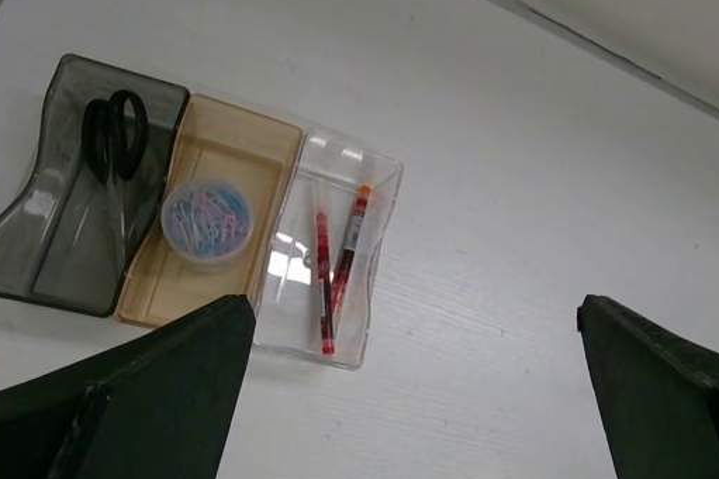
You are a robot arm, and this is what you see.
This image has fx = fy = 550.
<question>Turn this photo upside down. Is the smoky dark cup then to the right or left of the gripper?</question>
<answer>right</answer>
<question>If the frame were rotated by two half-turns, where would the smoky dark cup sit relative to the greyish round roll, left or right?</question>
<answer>left</answer>
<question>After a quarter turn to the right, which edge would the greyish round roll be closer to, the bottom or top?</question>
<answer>top</answer>
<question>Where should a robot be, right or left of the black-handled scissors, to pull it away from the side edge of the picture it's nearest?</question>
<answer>right</answer>
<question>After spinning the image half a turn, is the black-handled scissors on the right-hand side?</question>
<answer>yes</answer>
